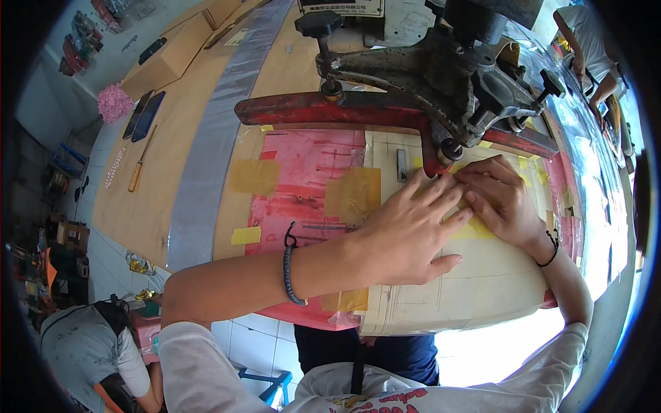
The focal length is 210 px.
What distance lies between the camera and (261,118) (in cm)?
24.4

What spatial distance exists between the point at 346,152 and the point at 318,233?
0.361 ft

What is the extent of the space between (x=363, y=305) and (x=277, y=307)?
0.101m

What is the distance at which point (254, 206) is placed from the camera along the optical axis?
0.262 m

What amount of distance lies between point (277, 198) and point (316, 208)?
0.051 meters

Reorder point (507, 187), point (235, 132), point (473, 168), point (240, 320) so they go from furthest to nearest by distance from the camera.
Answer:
point (240, 320)
point (235, 132)
point (473, 168)
point (507, 187)

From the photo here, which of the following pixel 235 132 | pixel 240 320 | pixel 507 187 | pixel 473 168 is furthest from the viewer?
pixel 240 320

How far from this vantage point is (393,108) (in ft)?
0.667

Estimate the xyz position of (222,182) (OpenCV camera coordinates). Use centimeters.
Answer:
(-14.9, -2.9, 27.7)

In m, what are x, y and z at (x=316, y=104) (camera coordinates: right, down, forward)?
(-0.011, -0.109, 0.218)

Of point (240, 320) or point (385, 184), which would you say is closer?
point (385, 184)

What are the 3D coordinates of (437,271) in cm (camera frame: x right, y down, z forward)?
(11.9, 7.3, 19.4)

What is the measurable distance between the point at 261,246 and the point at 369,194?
14.5 cm

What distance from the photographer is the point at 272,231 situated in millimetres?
250

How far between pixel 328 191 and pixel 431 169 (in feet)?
0.410

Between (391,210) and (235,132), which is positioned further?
(235,132)

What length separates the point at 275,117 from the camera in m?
0.241

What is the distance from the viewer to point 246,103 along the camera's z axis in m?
0.235

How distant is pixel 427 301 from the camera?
206 mm

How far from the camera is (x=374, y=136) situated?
0.897 ft

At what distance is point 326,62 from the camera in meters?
0.156

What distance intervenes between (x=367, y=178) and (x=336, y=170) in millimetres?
42

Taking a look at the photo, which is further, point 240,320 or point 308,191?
point 240,320
